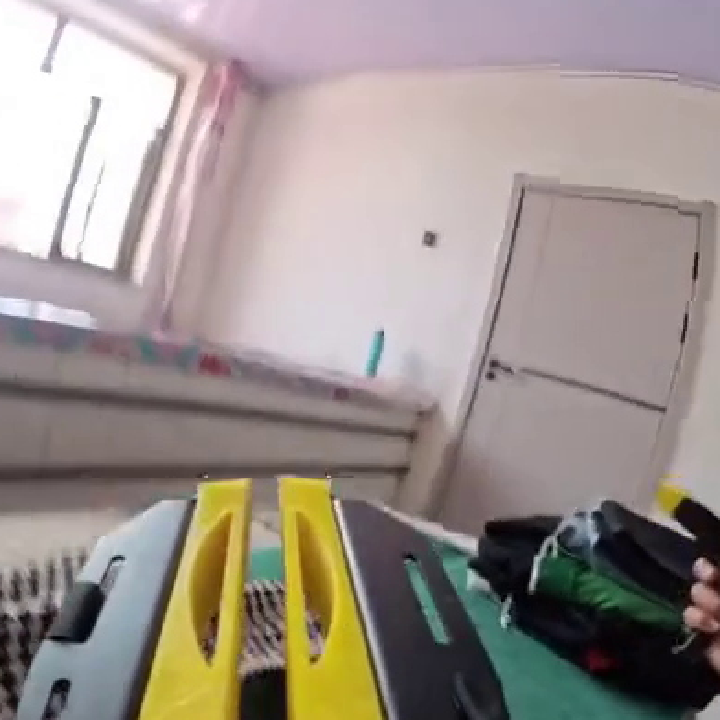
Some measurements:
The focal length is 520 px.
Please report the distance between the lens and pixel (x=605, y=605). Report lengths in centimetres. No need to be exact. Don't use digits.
Eighty-three centimetres
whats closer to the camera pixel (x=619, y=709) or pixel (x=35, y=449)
Pixel (x=619, y=709)
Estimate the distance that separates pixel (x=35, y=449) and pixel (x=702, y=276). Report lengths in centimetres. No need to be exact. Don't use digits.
Three hundred eighteen centimetres
